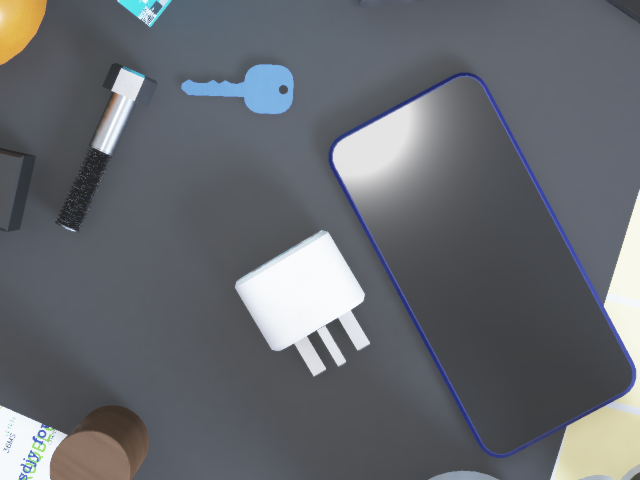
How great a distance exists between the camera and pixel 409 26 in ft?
2.89

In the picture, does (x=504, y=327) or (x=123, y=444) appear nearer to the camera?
(x=123, y=444)

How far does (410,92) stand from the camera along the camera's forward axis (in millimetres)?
882

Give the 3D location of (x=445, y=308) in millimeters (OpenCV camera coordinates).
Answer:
(54, 30, 877)

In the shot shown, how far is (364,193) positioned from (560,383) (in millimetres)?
118

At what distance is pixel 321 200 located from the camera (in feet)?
2.90

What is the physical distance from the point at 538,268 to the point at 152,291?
0.17 m

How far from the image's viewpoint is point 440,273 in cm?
87.6

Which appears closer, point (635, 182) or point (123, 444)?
point (123, 444)

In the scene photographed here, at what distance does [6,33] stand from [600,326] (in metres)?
0.28

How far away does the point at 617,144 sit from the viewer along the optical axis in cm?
88.2

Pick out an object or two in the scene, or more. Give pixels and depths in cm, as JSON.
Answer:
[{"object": "bolt", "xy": [106, 139], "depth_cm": 86.8}, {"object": "key", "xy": [253, 89], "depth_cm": 87.9}]

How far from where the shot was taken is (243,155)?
0.88 metres

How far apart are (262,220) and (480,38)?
0.405 ft

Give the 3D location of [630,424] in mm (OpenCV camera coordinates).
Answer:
(136, 81, 887)

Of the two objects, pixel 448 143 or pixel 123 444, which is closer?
pixel 123 444

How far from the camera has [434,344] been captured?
34.53 inches

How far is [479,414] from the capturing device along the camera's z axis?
87.8 cm
